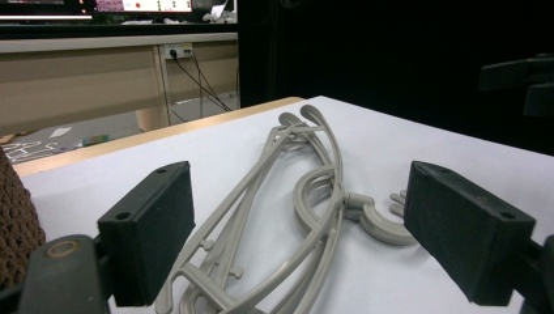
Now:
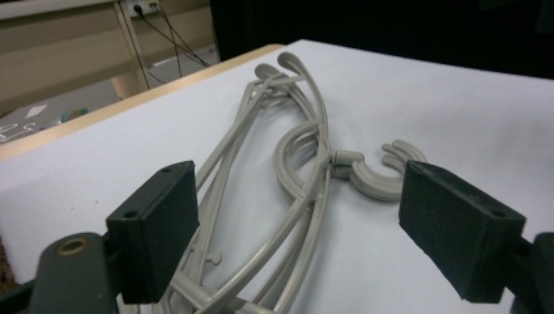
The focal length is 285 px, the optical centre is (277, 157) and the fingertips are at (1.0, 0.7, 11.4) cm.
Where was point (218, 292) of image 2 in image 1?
[241, 298]
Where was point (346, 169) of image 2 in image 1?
[357, 211]
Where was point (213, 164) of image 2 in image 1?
[238, 194]
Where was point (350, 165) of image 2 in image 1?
[361, 207]
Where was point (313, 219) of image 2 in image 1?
[325, 250]
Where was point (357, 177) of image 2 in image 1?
[367, 218]
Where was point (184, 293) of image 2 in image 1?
[212, 295]
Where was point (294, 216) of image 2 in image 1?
[310, 244]
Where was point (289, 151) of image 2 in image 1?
[306, 189]
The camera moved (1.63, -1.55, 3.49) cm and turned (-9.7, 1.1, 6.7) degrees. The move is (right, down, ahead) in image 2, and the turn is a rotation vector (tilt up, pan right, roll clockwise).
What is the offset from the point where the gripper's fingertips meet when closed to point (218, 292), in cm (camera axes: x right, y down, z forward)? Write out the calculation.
In image 1: (241, 298)
Lens distortion: small
Without the rotation = (241, 298) rotated by (9.7, -1.1, -6.7) degrees = (251, 246)
Shift in y = 246 − 292 = -46 px
Pixels from centre = 246 − 157 = 89 px
Depth = (focal length × move down − pixels from centre × move ahead) ÷ shift = (285 × (-1.55) − 89 × 3.49) ÷ (-46) = (-441.75 − 310.61) ÷ (-46) = -752.36 ÷ (-46) = 16.4 cm
Right of the camera = (x − centre x) × depth ÷ focal length = (218 − 277) × 16.4 ÷ 285 = -3.4 cm
Down from the camera = (y − centre y) × depth ÷ focal length = (292 − 157) × 16.4 ÷ 285 = 7.8 cm
Offset = (right, down, depth) − fingertips = (-3.4, 7.8, 16.4) − (1.0, 0.7, 11.4) = (-4.4, 7.1, 5.0) cm
Between the fingers? no
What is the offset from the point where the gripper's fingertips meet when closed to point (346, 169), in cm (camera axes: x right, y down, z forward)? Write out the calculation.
In image 1: (357, 211)
Lens distortion: small
Without the rotation = (357, 211) rotated by (9.7, -1.1, -6.7) degrees = (353, 153)
Shift in y = 153 − 169 = -16 px
Pixels from centre = 153 − 157 = -4 px
Depth = (focal length × move down − pixels from centre × move ahead) ÷ shift = (285 × (-1.55) − (-4) × 3.49) ÷ (-16) = (-441.75 − (-13.96)) ÷ (-16) = -427.79 ÷ (-16) = 26.7 cm
Right of the camera = (x − centre x) × depth ÷ focal length = (346 − 277) × 26.7 ÷ 285 = 6.5 cm
Down from the camera = (y − centre y) × depth ÷ focal length = (169 − 157) × 26.7 ÷ 285 = 1.1 cm
Offset = (right, down, depth) − fingertips = (6.5, 1.1, 26.7) − (1.0, 0.7, 11.4) = (5.5, 0.4, 15.3) cm
Between the fingers? no
